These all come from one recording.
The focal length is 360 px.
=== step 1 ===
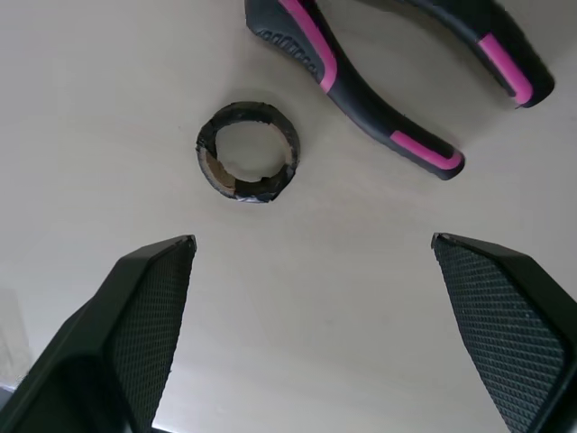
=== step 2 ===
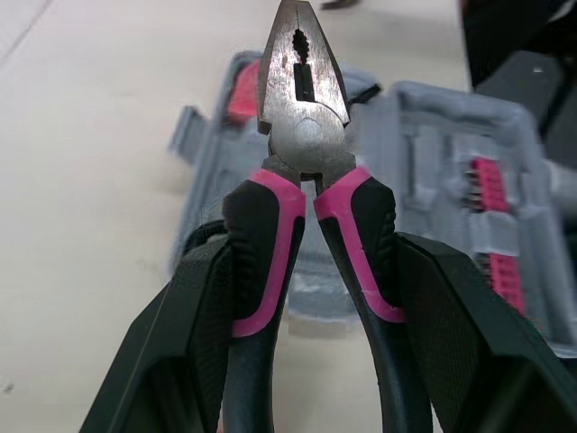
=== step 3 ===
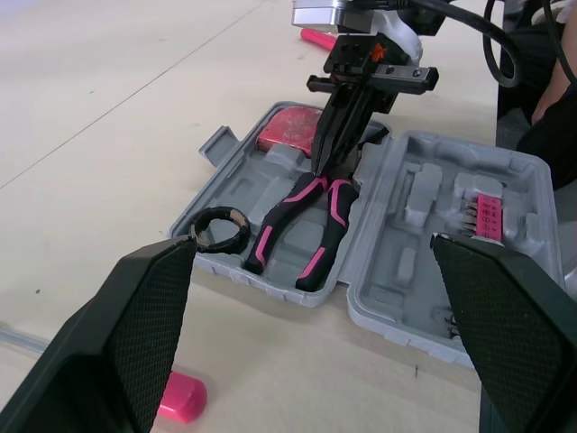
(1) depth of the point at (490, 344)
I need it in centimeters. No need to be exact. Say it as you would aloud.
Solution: Eight centimetres
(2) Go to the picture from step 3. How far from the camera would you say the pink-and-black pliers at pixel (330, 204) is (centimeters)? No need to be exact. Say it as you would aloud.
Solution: Twenty-seven centimetres
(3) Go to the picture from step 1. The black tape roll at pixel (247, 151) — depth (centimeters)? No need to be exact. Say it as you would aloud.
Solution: Fifteen centimetres
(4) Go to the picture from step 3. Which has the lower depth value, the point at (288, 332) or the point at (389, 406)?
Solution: The point at (389, 406)
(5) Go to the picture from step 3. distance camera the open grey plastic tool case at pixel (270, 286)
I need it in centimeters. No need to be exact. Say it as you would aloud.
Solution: Twenty-two centimetres
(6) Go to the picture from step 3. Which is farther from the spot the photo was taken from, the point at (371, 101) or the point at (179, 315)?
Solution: The point at (371, 101)
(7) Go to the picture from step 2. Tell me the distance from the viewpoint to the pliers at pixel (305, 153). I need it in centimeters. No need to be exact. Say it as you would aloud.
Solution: Eleven centimetres
